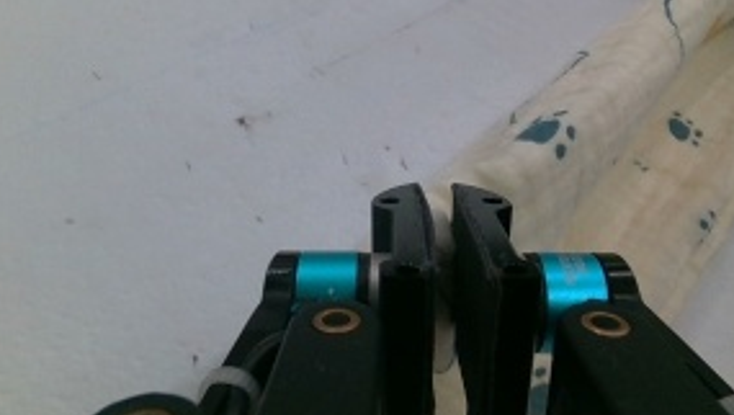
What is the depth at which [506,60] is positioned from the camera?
248 millimetres

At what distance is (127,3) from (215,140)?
88 millimetres

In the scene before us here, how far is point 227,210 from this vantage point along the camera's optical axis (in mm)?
177

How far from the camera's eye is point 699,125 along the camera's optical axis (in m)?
0.23

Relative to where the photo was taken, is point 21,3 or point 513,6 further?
point 513,6

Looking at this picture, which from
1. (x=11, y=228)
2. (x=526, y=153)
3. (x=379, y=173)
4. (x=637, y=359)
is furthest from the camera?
(x=379, y=173)

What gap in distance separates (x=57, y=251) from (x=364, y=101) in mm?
117

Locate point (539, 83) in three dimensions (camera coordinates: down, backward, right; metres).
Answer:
(-0.054, -0.241, 0.075)

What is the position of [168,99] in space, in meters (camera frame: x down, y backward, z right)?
(-0.039, -0.204, -0.072)

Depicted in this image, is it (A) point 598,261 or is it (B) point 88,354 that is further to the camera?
(B) point 88,354

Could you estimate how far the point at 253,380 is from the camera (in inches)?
2.66

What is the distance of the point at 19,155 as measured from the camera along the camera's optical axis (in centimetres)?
17.9

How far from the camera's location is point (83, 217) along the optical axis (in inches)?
6.64

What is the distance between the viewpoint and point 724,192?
0.20 meters

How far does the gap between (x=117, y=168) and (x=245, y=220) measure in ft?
0.15

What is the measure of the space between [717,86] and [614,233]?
112mm

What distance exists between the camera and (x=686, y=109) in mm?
231
